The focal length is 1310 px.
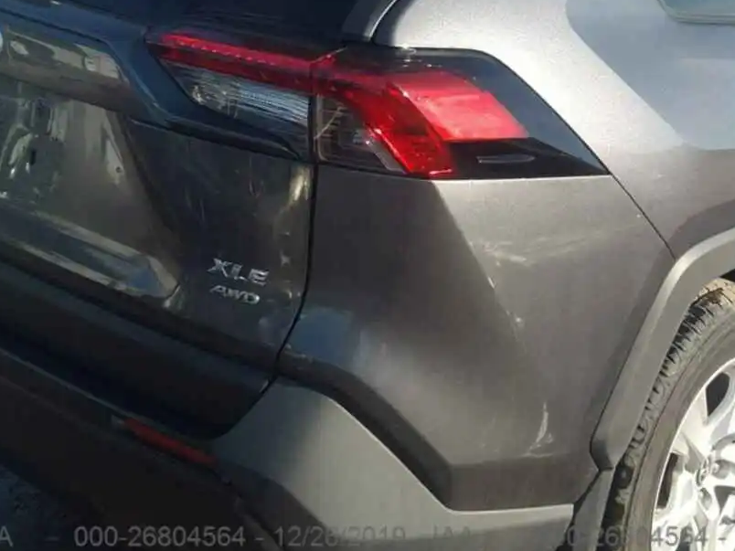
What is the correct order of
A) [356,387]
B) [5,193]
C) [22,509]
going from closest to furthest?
[356,387] < [5,193] < [22,509]

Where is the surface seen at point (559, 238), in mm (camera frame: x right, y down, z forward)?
(341, -66, 2300)

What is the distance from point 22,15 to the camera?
8.09 feet

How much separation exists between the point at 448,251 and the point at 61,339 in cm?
79

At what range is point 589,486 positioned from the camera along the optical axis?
8.32ft

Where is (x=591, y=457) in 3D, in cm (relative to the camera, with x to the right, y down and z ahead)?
(43, 35, 249)

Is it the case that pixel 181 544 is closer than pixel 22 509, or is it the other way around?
pixel 181 544

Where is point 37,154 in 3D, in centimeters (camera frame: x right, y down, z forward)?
(-60, -23, 250)

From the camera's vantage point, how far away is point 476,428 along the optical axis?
2.30 metres

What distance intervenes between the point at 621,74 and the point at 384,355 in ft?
2.33

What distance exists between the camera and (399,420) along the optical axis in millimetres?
2231

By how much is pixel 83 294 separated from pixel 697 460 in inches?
53.7

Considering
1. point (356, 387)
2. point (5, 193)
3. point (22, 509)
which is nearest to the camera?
point (356, 387)

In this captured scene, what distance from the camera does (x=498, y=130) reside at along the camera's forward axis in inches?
87.3

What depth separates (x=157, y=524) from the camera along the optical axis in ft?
7.86

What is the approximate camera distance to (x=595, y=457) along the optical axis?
2.50m

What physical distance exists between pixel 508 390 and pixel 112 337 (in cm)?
71

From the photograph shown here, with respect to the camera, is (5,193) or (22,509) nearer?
(5,193)

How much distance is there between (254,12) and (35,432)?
0.90 metres

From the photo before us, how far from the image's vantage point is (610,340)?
7.99 ft

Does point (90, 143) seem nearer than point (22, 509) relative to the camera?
Yes

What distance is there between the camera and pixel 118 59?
230 cm

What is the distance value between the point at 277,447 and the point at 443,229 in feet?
1.48
